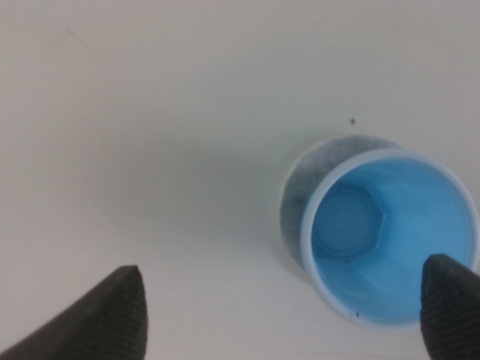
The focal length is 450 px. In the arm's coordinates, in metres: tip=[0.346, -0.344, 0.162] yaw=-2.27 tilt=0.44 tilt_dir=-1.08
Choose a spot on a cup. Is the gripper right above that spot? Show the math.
Cup: pixel (389, 238)
Where the gripper would land: (240, 246)
Offset right in the picture ~ 0.084 m
Offset up in the picture ~ 0.001 m
Picture right, in the arm's axes = (cos(yaw), sin(yaw)) = (cos(-2.27), sin(-2.27)) = (-0.644, -0.765)
Picture up, in the arm's axes = (-sin(yaw), cos(yaw)) = (0.765, -0.644)
Move = offset right * picture right + offset up * picture up = 0.084 * (-0.644, -0.765) + 0.001 * (0.765, -0.644) = (-0.053, -0.065) m
New position = tip + move = (0.346, -0.344) + (-0.053, -0.065) = (0.293, -0.409) m
Distance to move = sqrt((-0.053)**2 + (-0.065)**2) = 0.084 m
Lined up (within 0.02 m)? 0.084 >= 0.02, so no
